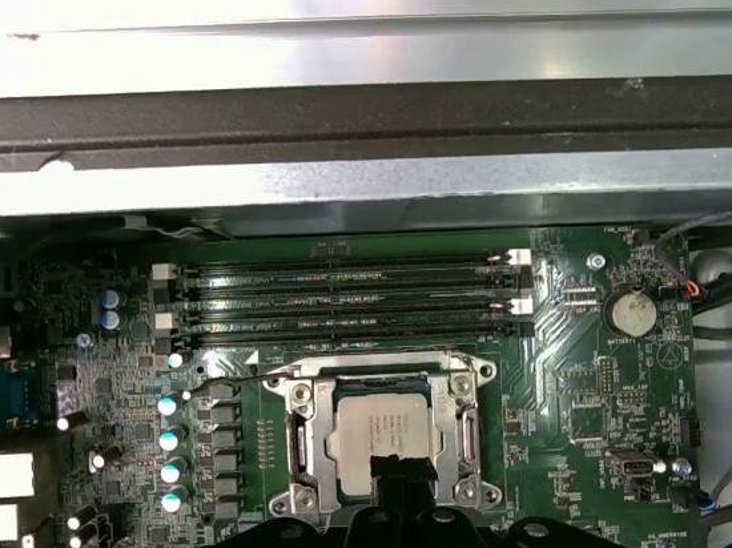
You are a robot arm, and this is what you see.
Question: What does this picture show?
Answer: It shows the inside of a computer with a green circuit board, a processor in a metal socket frame, and a black gripper at the bottom edge.

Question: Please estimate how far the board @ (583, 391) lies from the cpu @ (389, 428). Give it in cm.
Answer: ~9.0 cm

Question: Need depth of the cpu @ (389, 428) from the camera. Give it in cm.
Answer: ~22.4 cm

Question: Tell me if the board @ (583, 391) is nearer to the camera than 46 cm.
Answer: yes

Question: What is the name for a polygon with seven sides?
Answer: A seven-sided polygon is called a heptagon.

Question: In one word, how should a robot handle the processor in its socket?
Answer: Gently

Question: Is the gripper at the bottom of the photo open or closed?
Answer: It looks closed.

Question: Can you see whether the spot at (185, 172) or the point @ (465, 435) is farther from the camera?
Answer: the point @ (465, 435)

